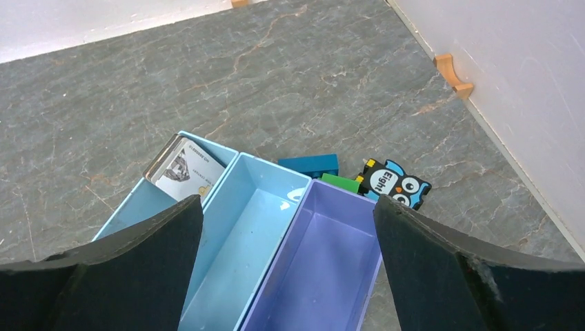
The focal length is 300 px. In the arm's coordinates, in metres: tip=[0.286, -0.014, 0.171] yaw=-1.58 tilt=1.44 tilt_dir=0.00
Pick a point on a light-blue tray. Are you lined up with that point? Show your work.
Light-blue tray: at (250, 208)
Going straight down, the gripper lands at: (305, 272)
Gap right in the picture ≈ -0.059 m
Gap up in the picture ≈ 0.067 m
Picture right, in the arm's axes = (cos(yaw), sin(yaw)) = (cos(-1.58), sin(-1.58)) = (-0.009, -1.000)
Picture up, in the arm's axes = (-sin(yaw), cos(yaw)) = (1.000, -0.009)
Move = gap right * picture right + gap up * picture up = -0.059 * (-0.009, -1.000) + 0.067 * (1.000, -0.009) = (0.068, 0.058) m
Target = tip + move = (0.286, -0.014) + (0.068, 0.058) = (0.354, 0.044) m
Distance to move = sqrt(0.068^2 + 0.058^2) = 0.089 m
Lined up (within 0.02 m)? 0.089 >= 0.02, so no
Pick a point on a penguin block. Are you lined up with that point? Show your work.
Penguin block: at (384, 179)
Going straight down, the gripper lands at: (305, 272)
Gap right in the picture ≈ 0.086 m
Gap up in the picture ≈ 0.089 m
Picture right, in the arm's axes = (cos(yaw), sin(yaw)) = (cos(-1.58), sin(-1.58)) = (-0.009, -1.000)
Picture up, in the arm's axes = (-sin(yaw), cos(yaw)) = (1.000, -0.009)
Move = gap right * picture right + gap up * picture up = 0.086 * (-0.009, -1.000) + 0.089 * (1.000, -0.009) = (0.088, -0.087) m
Target = tip + move = (0.286, -0.014) + (0.088, -0.087) = (0.374, -0.101) m
Distance to move = sqrt(0.088^2 + (-0.087)^2) = 0.124 m
Lined up (within 0.02 m)? 0.124 >= 0.02, so no
